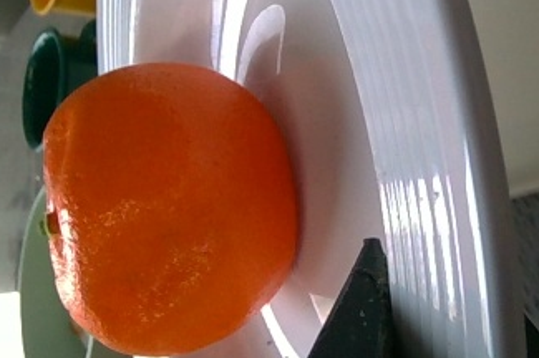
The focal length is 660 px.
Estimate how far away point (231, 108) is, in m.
0.158
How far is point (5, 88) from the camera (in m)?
0.719
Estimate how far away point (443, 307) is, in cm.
6.8
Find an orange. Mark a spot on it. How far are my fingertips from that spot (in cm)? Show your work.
Where the fingertips would meet: at (418, 258), depth ≈ 10.0 cm
Orange: at (165, 161), depth ≈ 14.5 cm
Forward = object depth - fingertip depth = 14.5 - 10.0 = 4.5 cm
Right of the fingertips ≈ -5.2 cm
Down from the fingertips ≈ -1.1 cm
Straight-line distance = √(forward² + right² + down²) = √(4.5² + (-5.2)² + (-1.1)²) = 7.0 cm
